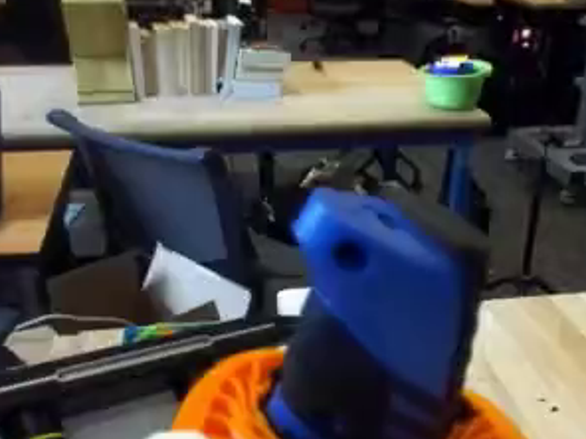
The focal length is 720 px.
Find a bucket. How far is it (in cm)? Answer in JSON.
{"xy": [454, 91], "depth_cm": 212.3}
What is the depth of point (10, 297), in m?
1.225
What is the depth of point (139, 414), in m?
0.275
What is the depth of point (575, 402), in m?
0.772
